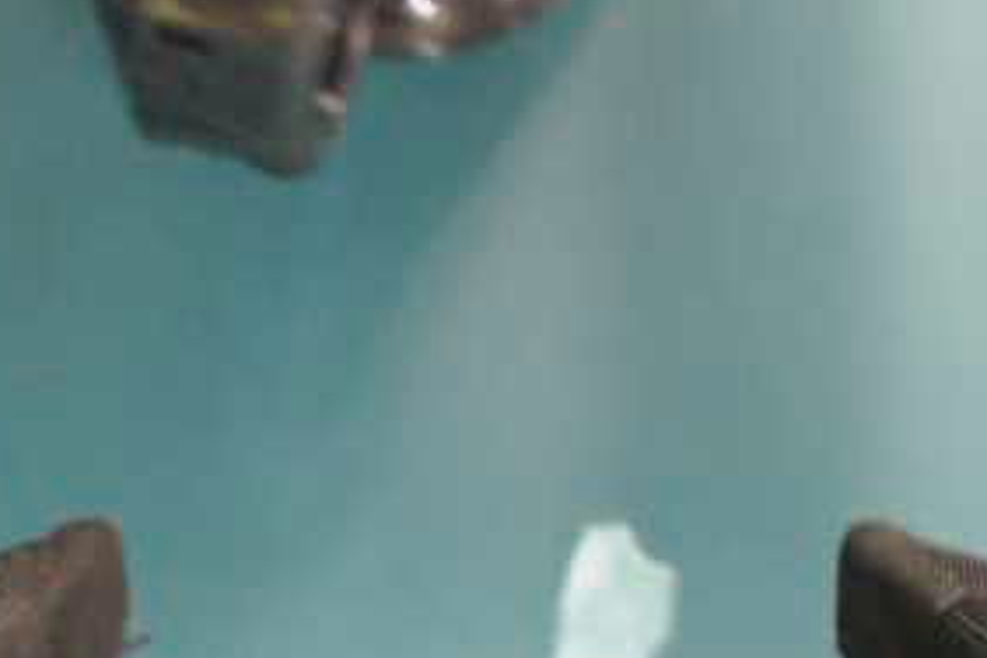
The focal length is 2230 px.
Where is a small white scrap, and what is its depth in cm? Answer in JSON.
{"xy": [614, 614], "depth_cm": 24.7}
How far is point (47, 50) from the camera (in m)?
0.258
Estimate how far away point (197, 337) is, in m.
0.252
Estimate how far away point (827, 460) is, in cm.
25.2
